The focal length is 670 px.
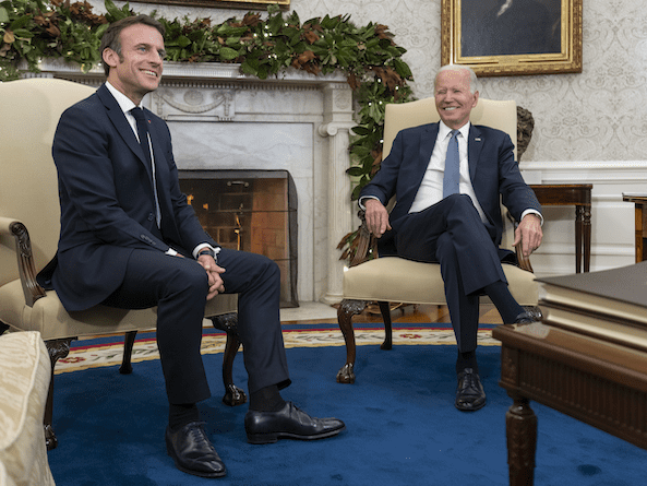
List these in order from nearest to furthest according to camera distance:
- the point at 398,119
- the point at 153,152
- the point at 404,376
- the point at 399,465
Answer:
the point at 399,465
the point at 153,152
the point at 404,376
the point at 398,119

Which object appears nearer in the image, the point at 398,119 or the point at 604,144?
the point at 398,119

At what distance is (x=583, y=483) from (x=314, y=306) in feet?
8.83

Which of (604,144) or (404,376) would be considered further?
(604,144)

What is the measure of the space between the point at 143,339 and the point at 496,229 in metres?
1.79

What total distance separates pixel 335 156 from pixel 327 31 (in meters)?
0.76

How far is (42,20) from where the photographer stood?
136 inches

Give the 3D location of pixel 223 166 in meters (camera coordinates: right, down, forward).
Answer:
(-0.63, -0.48, 4.19)

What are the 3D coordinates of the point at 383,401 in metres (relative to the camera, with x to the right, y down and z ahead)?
(0.21, 0.55, 2.34)

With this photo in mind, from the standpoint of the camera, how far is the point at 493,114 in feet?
9.95

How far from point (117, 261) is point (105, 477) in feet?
1.90

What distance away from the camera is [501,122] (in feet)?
9.93

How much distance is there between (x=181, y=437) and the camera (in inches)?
71.0

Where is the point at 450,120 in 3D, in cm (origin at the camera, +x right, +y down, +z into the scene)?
(54, -52, 286)

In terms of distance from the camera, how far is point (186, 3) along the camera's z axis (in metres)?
4.02

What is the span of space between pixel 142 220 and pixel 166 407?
0.66 metres

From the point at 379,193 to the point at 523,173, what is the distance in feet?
6.61

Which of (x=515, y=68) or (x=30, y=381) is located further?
(x=515, y=68)

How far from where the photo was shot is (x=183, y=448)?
1.77 m

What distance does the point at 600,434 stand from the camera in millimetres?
2016

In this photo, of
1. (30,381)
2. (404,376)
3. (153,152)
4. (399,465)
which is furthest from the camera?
(404,376)

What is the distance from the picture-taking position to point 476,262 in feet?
7.57

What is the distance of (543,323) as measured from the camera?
116 centimetres
